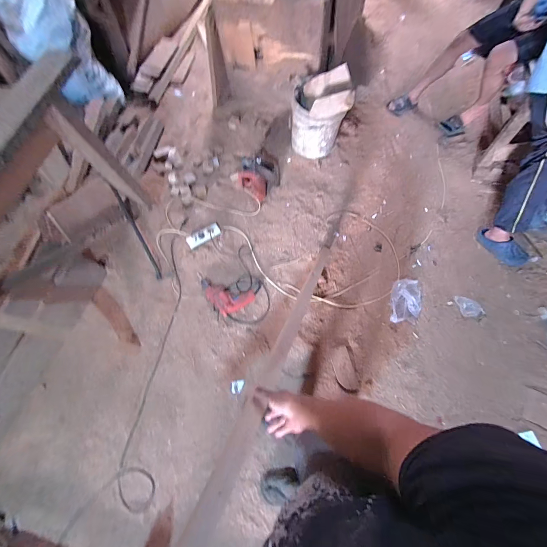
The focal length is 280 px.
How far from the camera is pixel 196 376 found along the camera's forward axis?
52.36 inches

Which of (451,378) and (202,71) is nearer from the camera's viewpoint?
(451,378)

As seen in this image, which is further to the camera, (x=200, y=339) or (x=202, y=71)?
(x=202, y=71)

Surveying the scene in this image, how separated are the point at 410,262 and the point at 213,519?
151.8 centimetres

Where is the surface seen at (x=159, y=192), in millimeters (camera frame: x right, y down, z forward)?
(-656, -465, 1618)

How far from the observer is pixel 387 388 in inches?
51.70

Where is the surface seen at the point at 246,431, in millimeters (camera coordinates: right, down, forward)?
(-118, 699, 1243)

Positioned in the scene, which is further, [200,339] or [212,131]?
[212,131]

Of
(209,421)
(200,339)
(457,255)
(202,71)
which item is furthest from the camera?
(202,71)

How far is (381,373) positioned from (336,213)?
899mm

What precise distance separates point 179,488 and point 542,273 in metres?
2.064

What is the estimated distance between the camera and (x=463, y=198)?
172.6 centimetres

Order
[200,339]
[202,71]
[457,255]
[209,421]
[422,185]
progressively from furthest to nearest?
[202,71], [422,185], [457,255], [200,339], [209,421]

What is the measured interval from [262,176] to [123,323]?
43.59 inches

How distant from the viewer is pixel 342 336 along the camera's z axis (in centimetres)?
140.2

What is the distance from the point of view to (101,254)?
1377mm

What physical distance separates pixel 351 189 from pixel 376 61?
1078 millimetres

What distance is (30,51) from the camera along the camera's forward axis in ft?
4.137

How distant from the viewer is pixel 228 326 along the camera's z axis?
1.417m

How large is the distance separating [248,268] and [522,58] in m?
1.693

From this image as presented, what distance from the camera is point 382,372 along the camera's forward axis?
1.340 meters

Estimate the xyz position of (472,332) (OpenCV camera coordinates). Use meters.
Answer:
(0.969, 0.287, 1.368)

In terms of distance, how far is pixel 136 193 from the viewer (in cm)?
140.4
